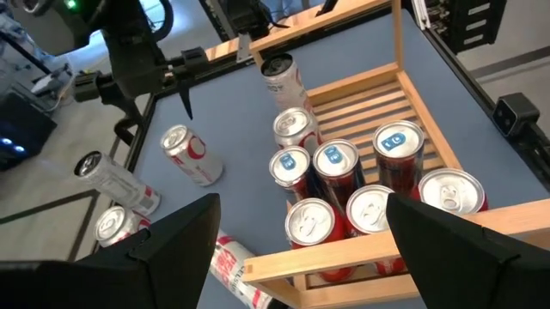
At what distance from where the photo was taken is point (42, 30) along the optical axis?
285mm

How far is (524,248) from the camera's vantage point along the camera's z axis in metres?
0.062

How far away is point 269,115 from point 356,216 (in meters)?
0.393

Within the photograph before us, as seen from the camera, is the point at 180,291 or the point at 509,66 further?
the point at 509,66

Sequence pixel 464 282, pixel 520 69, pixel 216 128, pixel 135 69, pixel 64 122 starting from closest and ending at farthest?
pixel 464 282
pixel 135 69
pixel 216 128
pixel 520 69
pixel 64 122

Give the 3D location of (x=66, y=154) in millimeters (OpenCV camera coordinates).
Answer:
(-2110, -31, 2756)

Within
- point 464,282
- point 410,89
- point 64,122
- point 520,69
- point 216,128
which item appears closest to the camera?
point 464,282

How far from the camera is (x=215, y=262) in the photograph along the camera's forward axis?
0.391 m

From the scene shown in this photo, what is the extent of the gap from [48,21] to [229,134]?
38.8 cm

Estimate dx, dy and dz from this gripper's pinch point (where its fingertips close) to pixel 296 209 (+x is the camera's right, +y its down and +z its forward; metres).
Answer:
(0.011, 0.039, 0.197)

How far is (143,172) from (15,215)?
259.5 centimetres

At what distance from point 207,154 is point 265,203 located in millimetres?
143

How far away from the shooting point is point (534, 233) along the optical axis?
0.191 m

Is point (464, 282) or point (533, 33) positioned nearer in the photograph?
point (464, 282)

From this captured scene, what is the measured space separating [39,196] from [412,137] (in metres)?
3.151

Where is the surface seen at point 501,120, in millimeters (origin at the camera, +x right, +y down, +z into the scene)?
(332, -54, 408)

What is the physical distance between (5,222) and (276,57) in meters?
3.087

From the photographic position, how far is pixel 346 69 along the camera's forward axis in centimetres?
64.8

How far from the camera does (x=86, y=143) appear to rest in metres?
2.732

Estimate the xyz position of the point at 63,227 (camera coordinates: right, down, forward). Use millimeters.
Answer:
(-1605, 530, 2061)

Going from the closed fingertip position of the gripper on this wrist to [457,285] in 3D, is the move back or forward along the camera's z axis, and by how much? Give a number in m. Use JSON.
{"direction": "back", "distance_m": 0.040}

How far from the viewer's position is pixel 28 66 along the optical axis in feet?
11.709

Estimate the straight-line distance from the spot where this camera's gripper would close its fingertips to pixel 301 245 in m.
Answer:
0.186

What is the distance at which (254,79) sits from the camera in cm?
73.7

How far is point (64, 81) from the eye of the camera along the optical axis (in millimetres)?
3777

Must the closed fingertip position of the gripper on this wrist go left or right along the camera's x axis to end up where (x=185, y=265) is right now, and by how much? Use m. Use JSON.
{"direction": "left", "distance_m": 0.036}

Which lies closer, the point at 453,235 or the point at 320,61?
the point at 453,235
